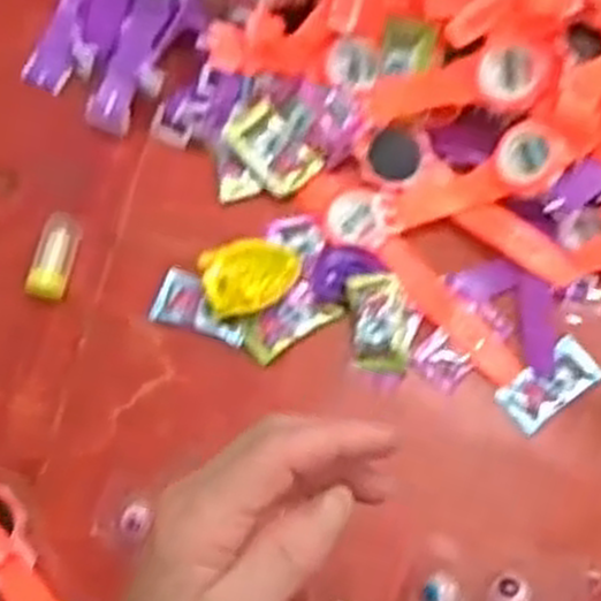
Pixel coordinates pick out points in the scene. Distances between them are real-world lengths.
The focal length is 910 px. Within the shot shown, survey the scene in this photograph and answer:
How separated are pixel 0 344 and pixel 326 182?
0.664 feet

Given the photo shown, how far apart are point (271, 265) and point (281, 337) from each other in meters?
0.040

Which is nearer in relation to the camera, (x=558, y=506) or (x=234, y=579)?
(x=234, y=579)

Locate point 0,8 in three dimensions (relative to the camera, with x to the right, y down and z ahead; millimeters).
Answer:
(-179, -173, 608)

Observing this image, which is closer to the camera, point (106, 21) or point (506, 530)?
point (506, 530)

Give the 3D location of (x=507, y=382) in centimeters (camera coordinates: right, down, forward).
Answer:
(11.3, 4.4, 48.9)

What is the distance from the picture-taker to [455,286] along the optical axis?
50.8 centimetres

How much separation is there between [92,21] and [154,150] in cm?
8.1

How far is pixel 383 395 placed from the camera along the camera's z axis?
0.493m

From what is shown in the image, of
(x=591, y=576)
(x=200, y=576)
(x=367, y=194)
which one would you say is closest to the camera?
(x=200, y=576)

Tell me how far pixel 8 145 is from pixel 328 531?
363mm

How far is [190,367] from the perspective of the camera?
0.515 m

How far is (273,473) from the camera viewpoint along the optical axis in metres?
0.295

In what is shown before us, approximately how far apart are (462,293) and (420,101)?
112 mm

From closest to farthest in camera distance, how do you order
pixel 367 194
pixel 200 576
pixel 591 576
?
pixel 200 576, pixel 591 576, pixel 367 194

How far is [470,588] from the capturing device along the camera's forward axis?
0.447 meters

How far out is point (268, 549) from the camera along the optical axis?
11.49 inches

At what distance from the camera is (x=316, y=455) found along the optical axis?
30.1cm

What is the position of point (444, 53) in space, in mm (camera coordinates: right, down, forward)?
(80, -133, 516)

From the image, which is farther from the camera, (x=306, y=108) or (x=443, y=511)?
(x=306, y=108)

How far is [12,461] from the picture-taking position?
0.493m

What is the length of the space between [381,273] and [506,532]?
0.512 ft

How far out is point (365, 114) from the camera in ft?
1.764
